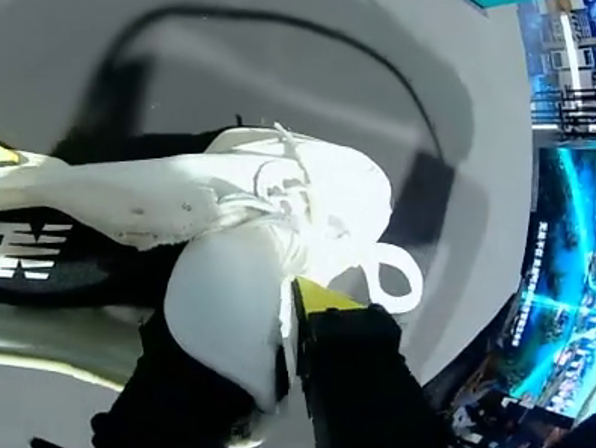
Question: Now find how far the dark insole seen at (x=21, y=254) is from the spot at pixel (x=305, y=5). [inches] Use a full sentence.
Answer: The distance separating the spot at pixel (x=305, y=5) and the dark insole seen at (x=21, y=254) is roughly 10.0 inches.

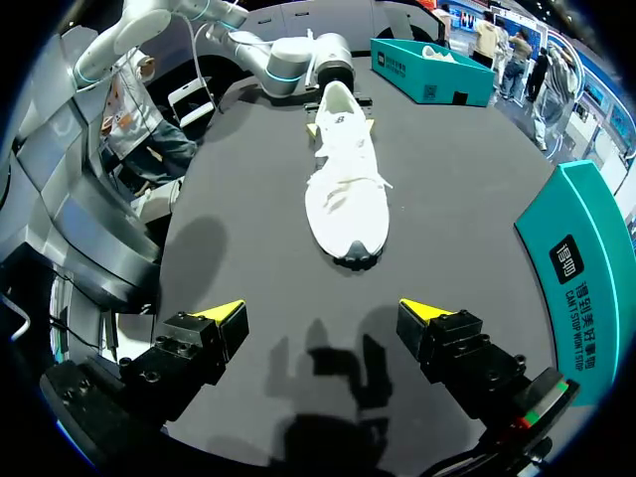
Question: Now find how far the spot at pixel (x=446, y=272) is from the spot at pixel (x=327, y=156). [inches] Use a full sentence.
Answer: The distance separating the spot at pixel (x=327, y=156) and the spot at pixel (x=446, y=272) is roughly 8.5 inches.

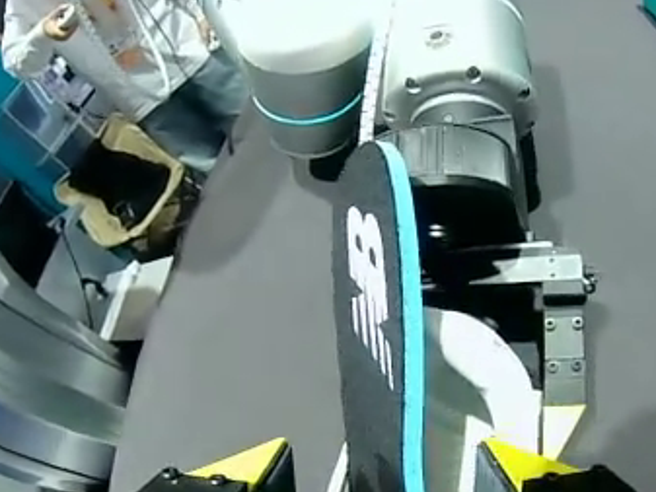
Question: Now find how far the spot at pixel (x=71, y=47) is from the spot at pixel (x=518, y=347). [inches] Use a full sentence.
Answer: The distance separating the spot at pixel (x=518, y=347) and the spot at pixel (x=71, y=47) is roughly 52.7 inches.

